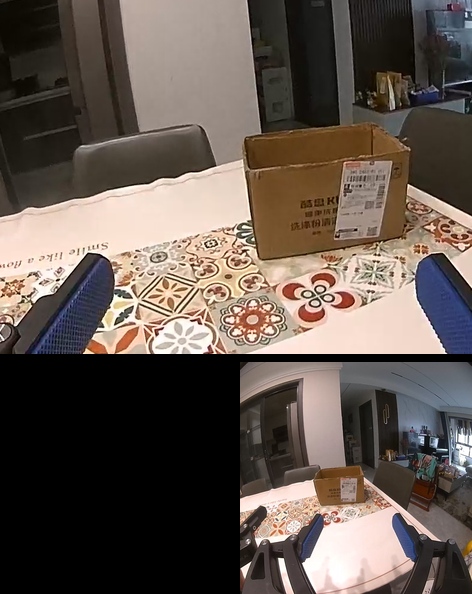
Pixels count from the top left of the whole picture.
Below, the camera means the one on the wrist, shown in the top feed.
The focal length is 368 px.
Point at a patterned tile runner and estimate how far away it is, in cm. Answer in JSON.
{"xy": [174, 301], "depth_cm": 45.1}
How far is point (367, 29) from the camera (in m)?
2.699
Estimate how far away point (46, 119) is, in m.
3.060
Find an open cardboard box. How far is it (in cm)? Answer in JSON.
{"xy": [326, 191], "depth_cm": 48.8}
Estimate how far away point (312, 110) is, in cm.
364.6
